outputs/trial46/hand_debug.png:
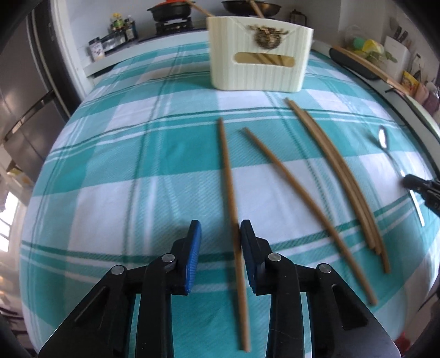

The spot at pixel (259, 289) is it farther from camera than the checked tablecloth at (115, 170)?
Nope.
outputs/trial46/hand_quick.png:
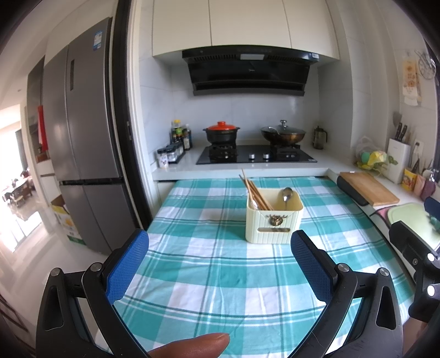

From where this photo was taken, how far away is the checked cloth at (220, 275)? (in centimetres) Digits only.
39.1
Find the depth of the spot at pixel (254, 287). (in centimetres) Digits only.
34.9
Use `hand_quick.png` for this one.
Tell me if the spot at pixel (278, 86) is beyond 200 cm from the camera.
Nope.
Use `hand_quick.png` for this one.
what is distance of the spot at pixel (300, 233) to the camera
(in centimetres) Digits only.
9.9
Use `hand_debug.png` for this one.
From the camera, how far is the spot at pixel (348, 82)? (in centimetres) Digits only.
31.5
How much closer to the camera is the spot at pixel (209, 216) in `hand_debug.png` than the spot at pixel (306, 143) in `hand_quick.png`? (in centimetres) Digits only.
121.3
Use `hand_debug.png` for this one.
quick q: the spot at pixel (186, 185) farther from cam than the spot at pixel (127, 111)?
Nope.
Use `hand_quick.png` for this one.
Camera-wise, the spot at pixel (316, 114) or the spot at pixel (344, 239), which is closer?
spot at pixel (344, 239)
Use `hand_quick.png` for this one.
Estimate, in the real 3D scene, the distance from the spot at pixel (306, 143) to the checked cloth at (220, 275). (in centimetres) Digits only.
136.4
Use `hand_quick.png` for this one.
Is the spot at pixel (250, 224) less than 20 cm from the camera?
Nope.
